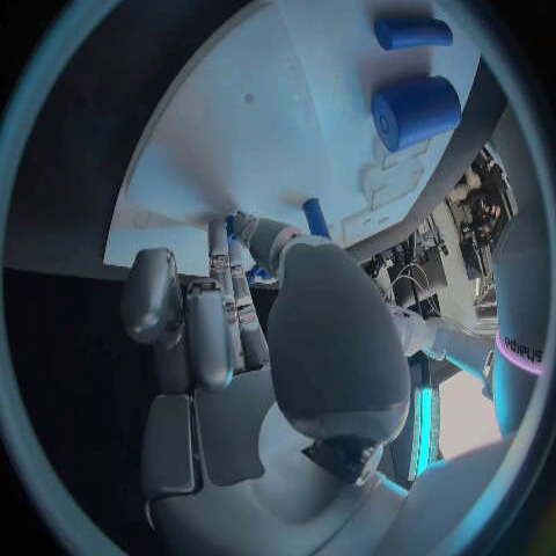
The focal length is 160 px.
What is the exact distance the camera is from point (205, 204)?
0.11 metres

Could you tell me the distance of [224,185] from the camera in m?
0.10

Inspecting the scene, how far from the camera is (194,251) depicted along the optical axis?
176 mm

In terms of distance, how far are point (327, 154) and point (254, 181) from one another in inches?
2.28

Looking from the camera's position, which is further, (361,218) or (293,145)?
(361,218)

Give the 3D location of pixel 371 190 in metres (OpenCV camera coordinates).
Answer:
(0.099, -0.071, 0.131)

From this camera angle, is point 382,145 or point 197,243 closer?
point 382,145

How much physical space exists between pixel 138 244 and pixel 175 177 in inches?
3.69

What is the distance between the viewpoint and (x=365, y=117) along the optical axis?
75 mm

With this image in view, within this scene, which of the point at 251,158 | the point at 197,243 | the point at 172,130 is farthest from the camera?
the point at 197,243

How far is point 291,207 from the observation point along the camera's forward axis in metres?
0.15

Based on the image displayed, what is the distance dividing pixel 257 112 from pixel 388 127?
0.08 m

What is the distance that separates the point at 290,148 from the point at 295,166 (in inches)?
0.62

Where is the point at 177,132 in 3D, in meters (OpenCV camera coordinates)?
(-0.047, -0.057, 0.055)

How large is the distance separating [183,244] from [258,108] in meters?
0.14

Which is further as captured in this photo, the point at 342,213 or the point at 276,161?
the point at 342,213

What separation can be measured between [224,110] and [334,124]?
6.9cm

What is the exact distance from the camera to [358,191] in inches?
6.08

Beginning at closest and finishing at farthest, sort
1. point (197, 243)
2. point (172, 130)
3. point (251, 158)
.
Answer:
point (172, 130) < point (251, 158) < point (197, 243)

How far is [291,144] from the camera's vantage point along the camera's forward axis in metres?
0.09

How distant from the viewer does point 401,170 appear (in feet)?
0.35

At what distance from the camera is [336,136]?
0.286ft

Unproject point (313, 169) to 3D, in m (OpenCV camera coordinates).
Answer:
(0.032, -0.069, 0.111)
